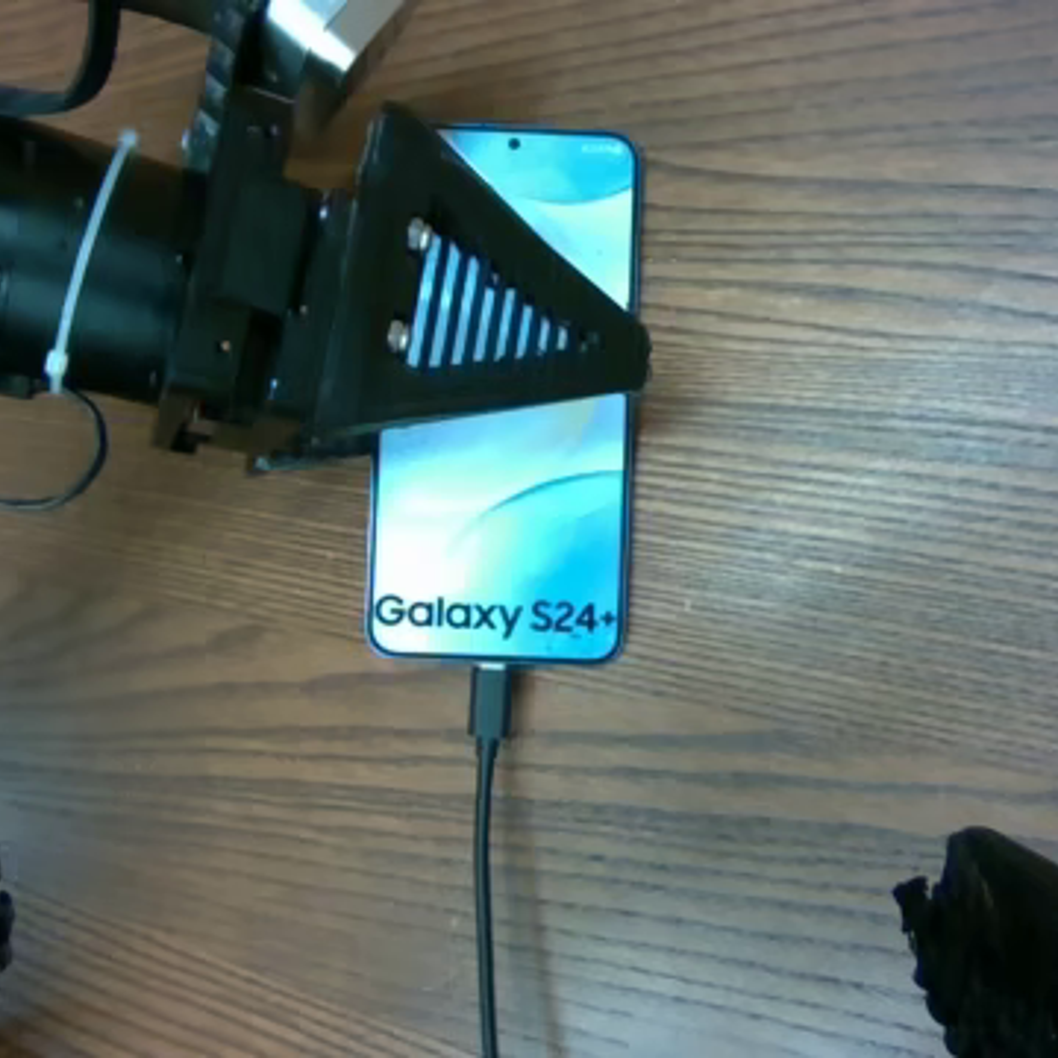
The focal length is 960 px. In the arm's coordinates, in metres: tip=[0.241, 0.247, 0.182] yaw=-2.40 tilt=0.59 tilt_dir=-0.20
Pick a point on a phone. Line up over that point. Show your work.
Phone: at (498, 486)
Where the gripper would land: (726, 670)
Gap right in the picture ≈ -0.068 m
Gap up in the picture ≈ 0.055 m
Picture right, in the arm's axes = (cos(yaw), sin(yaw)) = (cos(-2.40), sin(-2.40)) = (-0.737, -0.675)
Picture up, in the arm's axes = (-sin(yaw), cos(yaw)) = (0.675, -0.737)
Move = gap right × picture right + gap up × picture up = -0.068 × (-0.737, -0.675) + 0.055 × (0.675, -0.737) = (0.087, 0.005) m
New position = tip + move = (0.241, 0.247) + (0.087, 0.005) = (0.328, 0.252) m
Distance to move = √(0.087² + 0.005²) = 0.087 m
Lined up before the move (within 0.02 m)? 0.087 ≥ 0.02, so no
